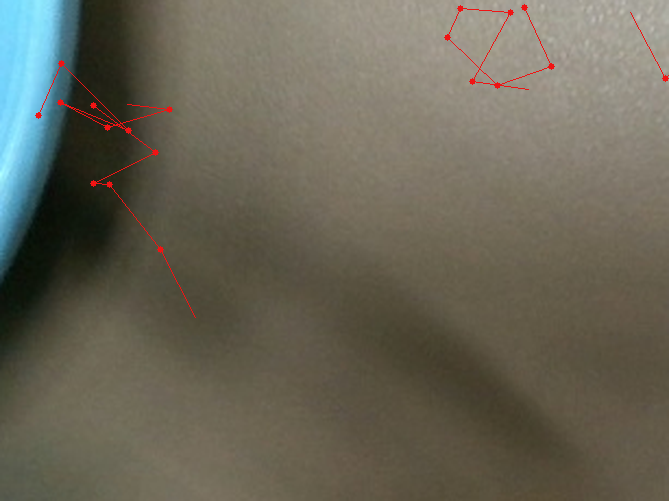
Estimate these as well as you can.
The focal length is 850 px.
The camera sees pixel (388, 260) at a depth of 14.4 cm.
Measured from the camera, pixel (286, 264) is 15.0 cm away.
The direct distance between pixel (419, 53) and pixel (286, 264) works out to 4.2 cm.
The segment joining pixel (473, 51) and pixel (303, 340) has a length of 5.7 cm.
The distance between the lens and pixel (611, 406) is 13.7 cm.
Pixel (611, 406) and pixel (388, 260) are 4.5 cm apart.
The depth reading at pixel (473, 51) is 13.5 cm.
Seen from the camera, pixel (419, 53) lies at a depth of 13.8 cm.
